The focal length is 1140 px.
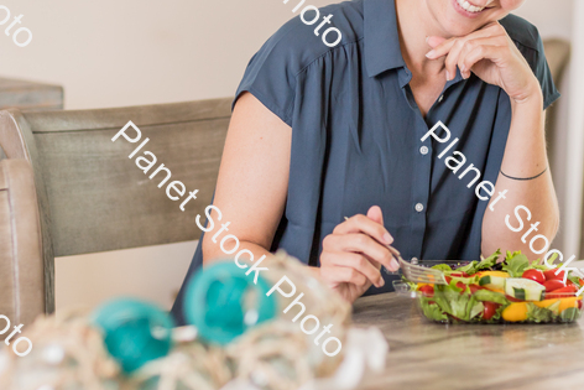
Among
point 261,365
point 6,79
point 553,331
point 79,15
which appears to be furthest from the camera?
point 79,15

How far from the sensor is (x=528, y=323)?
1175mm

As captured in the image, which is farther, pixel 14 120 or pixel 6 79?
pixel 6 79

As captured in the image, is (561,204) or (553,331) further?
(561,204)

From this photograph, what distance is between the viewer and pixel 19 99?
200 centimetres

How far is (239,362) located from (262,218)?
745mm

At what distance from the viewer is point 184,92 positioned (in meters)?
2.96

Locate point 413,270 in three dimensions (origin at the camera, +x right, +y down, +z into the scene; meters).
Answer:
(0.13, 0.08, 1.20)

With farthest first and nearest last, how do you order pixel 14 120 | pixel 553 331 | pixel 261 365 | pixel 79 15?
pixel 79 15 → pixel 14 120 → pixel 553 331 → pixel 261 365

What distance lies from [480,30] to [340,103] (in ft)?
0.70

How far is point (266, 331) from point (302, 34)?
0.85m

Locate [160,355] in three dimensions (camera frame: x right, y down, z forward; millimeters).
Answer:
(-81, 98, 709)

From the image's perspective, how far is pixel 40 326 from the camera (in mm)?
713

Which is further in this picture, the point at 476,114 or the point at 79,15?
the point at 79,15

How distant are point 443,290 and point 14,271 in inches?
17.8

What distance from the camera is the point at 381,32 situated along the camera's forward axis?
154 cm

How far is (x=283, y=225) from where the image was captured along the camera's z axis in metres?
1.54

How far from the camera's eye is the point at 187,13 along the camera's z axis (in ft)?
9.63

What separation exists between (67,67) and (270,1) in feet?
2.04

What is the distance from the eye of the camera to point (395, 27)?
5.05 feet

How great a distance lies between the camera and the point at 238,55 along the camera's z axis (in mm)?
3044

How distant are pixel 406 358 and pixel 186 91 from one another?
6.55 feet

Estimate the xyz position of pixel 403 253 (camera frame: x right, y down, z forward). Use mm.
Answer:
(154, 80, 1566)
